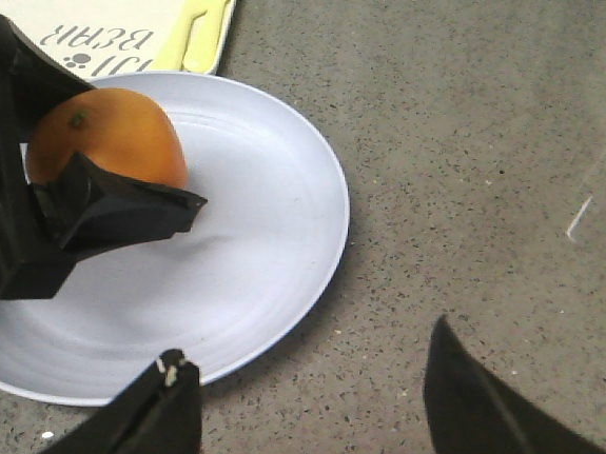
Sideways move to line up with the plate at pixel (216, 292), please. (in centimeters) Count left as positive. 4.9
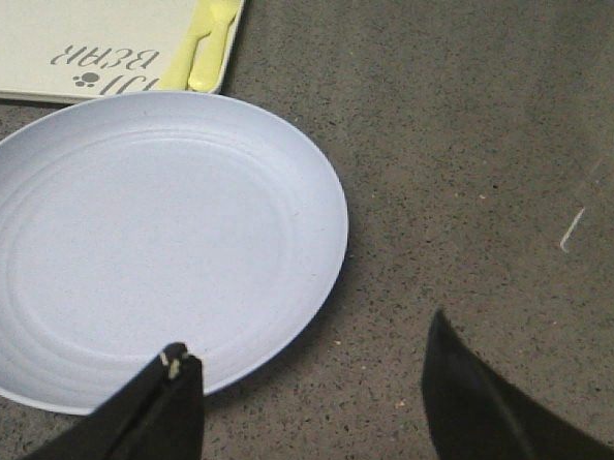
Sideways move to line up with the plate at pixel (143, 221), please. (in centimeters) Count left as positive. 10.2
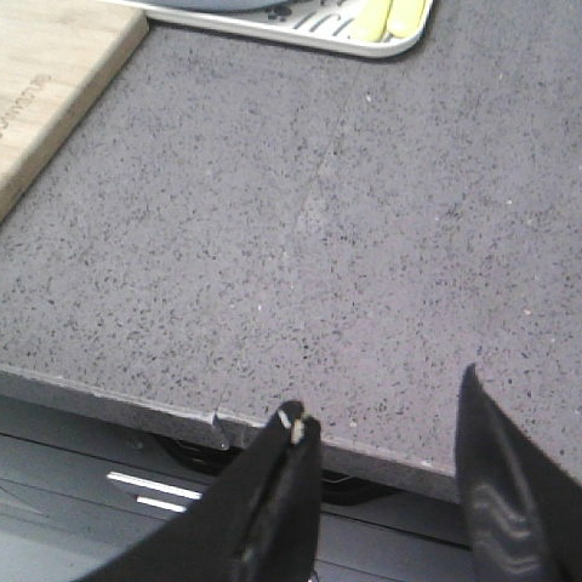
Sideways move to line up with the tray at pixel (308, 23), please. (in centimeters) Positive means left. 5.3
